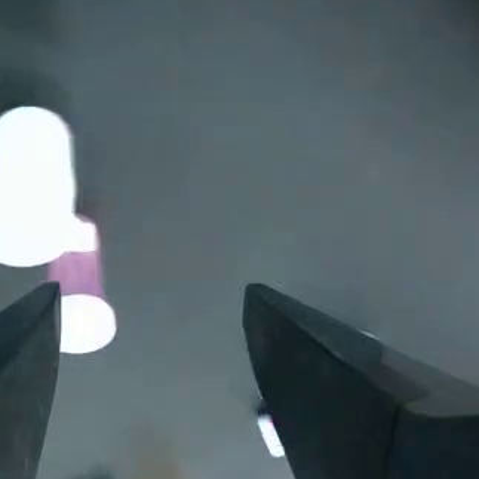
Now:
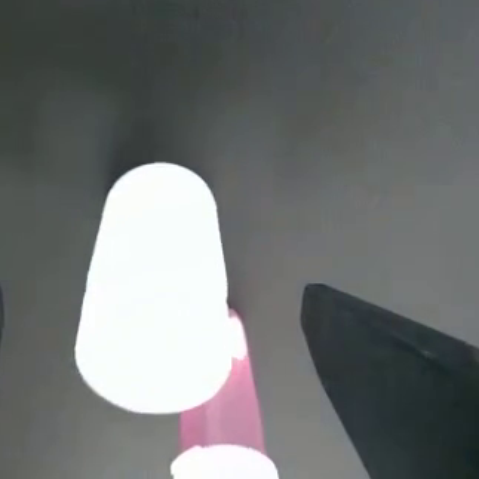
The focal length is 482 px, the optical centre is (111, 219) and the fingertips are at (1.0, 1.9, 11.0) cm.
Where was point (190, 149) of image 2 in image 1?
[50, 94]
